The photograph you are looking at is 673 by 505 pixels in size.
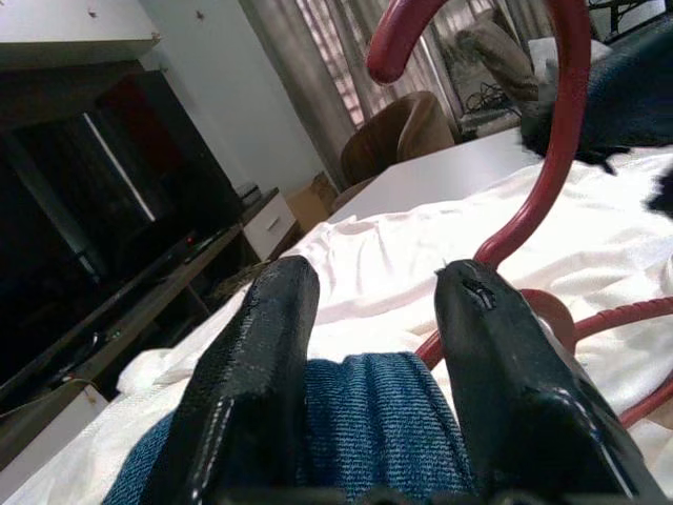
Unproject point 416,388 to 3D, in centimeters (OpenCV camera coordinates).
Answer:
(1.7, 3.1, 9.6)

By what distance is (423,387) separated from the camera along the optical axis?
9.7 centimetres

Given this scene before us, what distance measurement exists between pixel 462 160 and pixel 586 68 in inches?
28.81

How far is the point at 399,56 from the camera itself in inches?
3.47

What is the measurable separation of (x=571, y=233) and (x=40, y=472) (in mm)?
661

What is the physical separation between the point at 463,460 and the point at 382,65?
0.269 feet

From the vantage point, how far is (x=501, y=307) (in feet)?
0.251

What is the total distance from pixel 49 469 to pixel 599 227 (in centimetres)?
66.1

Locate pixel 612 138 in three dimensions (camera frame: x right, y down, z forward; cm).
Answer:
(7.9, -3.4, 12.3)

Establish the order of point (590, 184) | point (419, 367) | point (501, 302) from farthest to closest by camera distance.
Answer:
point (590, 184) > point (419, 367) > point (501, 302)

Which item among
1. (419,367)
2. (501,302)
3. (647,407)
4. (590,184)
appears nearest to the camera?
(501,302)

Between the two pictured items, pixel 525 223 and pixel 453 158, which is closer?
pixel 525 223

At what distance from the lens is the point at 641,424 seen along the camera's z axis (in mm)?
202

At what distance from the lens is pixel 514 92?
105.6 cm

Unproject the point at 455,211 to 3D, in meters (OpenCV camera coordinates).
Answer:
(0.161, -0.058, 0.592)

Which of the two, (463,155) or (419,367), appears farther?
(463,155)

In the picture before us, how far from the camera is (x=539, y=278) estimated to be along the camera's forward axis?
35.9cm

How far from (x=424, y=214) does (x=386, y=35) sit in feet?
1.856

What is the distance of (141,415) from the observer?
0.444 meters

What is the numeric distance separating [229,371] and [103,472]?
43.2 centimetres

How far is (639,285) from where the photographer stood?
0.280 m

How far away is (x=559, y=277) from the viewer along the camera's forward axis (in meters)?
0.349

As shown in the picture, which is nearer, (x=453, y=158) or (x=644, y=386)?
(x=644, y=386)
